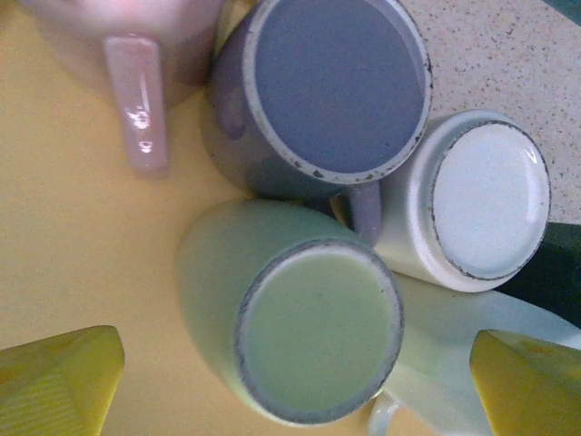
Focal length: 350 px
<question>Suppose the pink mug at (142, 52) is centered in the frame; which way should the camera turn to center the green mug at (291, 303) instead, right or left?</question>
<answer>Right.</answer>
<question>If the pink mug at (142, 52) got shoved away from the green mug at (291, 303), would it move to the right from the camera's view?</question>
<answer>No.</answer>
